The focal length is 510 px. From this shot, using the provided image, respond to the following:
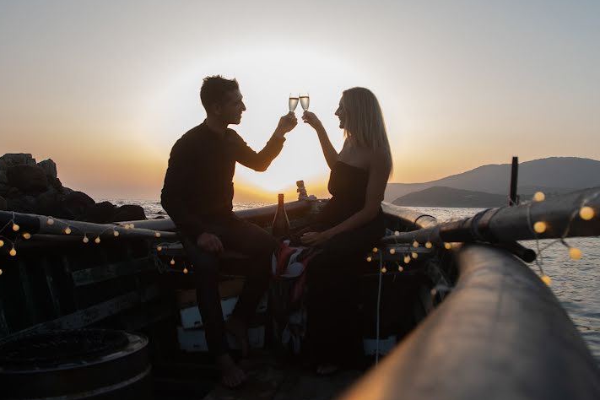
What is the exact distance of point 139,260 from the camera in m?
4.30

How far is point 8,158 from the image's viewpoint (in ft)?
160

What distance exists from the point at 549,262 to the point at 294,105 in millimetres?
24094

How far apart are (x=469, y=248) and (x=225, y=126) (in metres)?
2.80

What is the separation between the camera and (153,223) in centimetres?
476

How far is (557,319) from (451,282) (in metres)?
1.63

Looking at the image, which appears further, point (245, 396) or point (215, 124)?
point (215, 124)

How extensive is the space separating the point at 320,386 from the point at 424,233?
129 centimetres

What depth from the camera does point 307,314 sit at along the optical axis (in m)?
3.84

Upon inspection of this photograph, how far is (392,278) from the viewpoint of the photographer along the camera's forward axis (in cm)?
402

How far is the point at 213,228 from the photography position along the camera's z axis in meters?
4.17

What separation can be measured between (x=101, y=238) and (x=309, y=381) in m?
1.80

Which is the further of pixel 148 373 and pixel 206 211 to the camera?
pixel 206 211

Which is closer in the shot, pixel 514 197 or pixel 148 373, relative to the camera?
pixel 148 373

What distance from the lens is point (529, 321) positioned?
2.56 feet

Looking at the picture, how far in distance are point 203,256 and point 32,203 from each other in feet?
148

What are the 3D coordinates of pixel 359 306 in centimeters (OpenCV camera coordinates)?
(46, 82, 398)

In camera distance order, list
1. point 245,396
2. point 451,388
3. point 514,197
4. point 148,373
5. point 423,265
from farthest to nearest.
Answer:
point 514,197 > point 423,265 > point 245,396 > point 148,373 > point 451,388

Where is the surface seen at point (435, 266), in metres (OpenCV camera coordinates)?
(0.86, 0.42, 3.28)

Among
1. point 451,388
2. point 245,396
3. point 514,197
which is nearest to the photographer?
point 451,388

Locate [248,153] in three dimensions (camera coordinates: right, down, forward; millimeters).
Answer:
(-481, -439, 4806)

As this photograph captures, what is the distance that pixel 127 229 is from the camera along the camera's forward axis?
3.78 m

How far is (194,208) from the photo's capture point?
4162 millimetres
